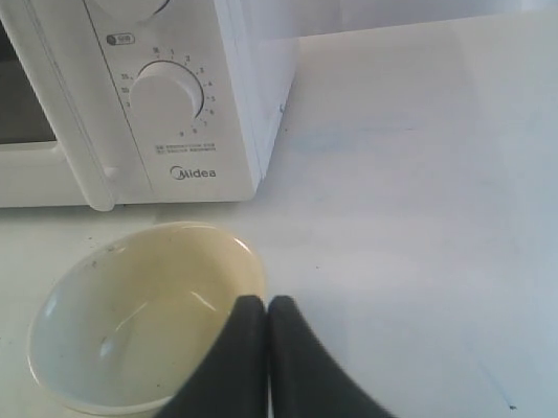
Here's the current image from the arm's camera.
Not the pixel distance, the real one: how far is the spot at <194, 213> from the spot at <31, 133>? (in m) Number only. -> 0.143
What's the distance from my viewpoint to the spot at <372, 318>? (in m) Number only. -> 0.315
How far is the spot at <238, 70> located from the spot at <26, 215>? (in m) Number only. -> 0.239
